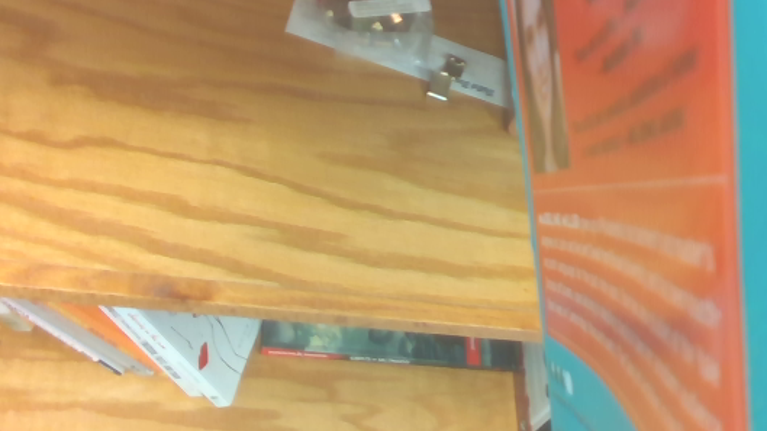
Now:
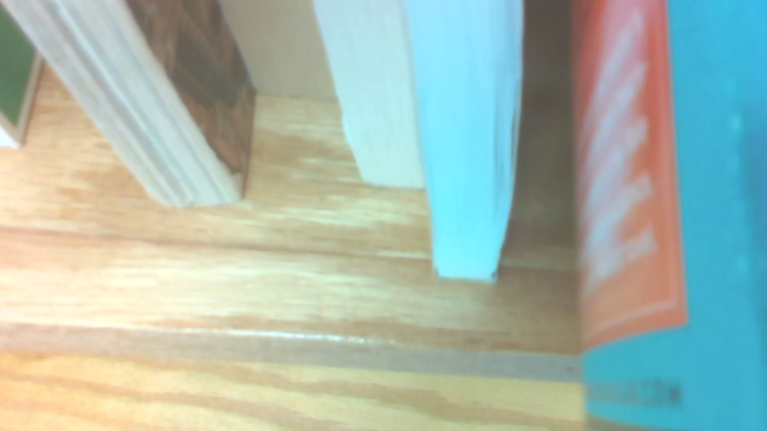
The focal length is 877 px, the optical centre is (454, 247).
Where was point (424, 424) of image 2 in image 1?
[166, 219]
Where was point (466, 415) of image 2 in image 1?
[205, 215]
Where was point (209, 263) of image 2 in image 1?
out of view
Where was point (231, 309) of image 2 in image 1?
out of view
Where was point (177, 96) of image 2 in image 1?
out of view
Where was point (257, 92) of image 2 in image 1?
out of view
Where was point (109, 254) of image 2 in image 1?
out of view
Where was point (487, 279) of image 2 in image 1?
out of view
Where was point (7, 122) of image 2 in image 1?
out of view
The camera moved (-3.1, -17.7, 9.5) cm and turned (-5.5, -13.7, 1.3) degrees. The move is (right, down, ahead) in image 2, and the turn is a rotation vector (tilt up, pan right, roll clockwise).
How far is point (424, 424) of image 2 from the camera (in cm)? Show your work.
In image 1: (166, 219)
Lens distortion: small
Without the rotation = (166, 219) rotated by (5.5, 13.7, -1.3) degrees = (383, 141)
Disparity in y = 141 - 424 = -283 px
Pixels from centre = 141 - 247 = -106 px
Depth = (focal length · move down - pixels from centre · move ahead) / disparity = (877 · (-17.7) - (-106) · 9.5) / (-283) = (-15522.9 - (-1007)) / (-283) = -14515.9 / (-283) = 51.3 cm
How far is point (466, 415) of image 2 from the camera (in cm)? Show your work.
In image 1: (205, 215)
Lens distortion: small
Without the rotation = (205, 215) rotated by (5.5, 13.7, -1.3) degrees = (419, 136)
Disparity in y = 136 - 415 = -279 px
Pixels from centre = 136 - 247 = -111 px
Depth = (focal length · move down - pixels from centre · move ahead) / disparity = (877 · (-17.7) - (-111) · 9.5) / (-279) = (-15522.9 - (-1054.5)) / (-279) = -14468.4 / (-279) = 51.9 cm
